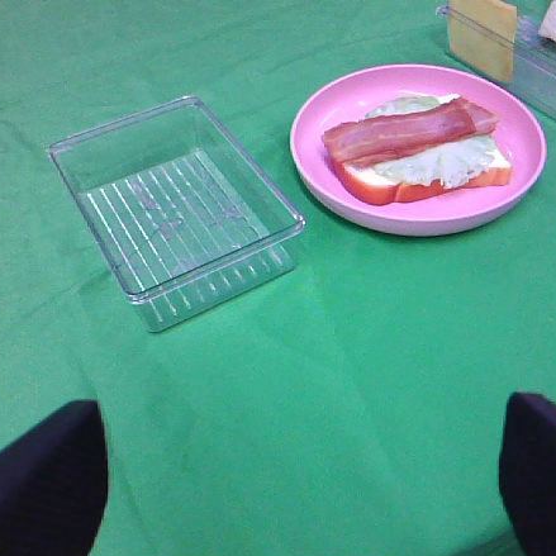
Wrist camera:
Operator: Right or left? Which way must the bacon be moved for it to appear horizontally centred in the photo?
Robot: left
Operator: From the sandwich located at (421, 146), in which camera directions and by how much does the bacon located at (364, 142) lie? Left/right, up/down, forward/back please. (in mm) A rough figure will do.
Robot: 47 mm to the left / 3 mm up / 0 mm back
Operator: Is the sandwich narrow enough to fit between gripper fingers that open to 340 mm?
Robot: yes
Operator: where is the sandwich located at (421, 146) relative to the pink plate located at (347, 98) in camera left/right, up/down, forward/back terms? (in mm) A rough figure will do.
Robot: 56 mm to the right / 59 mm down / 67 mm back
